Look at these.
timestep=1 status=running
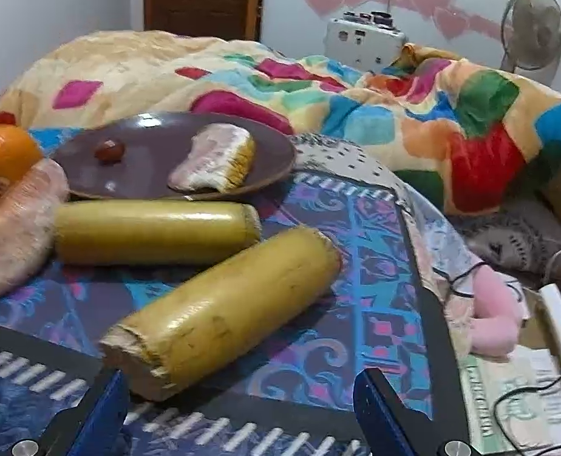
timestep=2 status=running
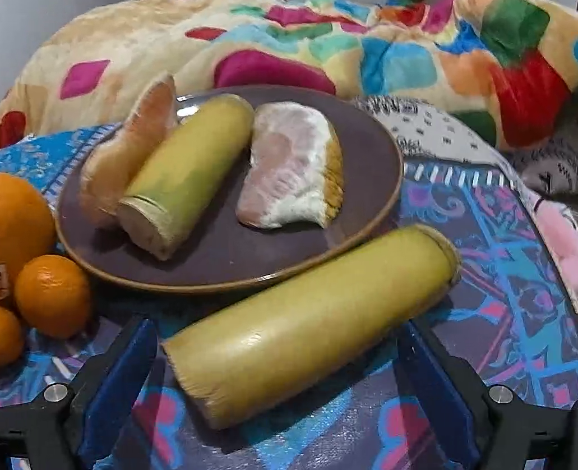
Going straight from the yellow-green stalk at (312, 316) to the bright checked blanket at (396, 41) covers 22 inches.
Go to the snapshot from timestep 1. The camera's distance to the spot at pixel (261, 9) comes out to 73 inches.
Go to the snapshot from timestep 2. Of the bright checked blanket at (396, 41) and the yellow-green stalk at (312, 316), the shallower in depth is the yellow-green stalk.
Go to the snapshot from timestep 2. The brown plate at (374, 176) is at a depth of 7 inches.
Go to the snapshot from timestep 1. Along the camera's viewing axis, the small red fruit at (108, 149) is 11 inches out.
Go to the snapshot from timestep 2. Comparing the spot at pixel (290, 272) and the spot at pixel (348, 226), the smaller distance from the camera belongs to the spot at pixel (290, 272).
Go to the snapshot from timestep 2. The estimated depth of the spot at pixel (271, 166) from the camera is 7 inches.
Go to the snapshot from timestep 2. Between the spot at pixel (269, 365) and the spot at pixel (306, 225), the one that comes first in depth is the spot at pixel (269, 365).
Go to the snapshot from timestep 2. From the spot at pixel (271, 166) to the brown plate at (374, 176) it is 2 inches.
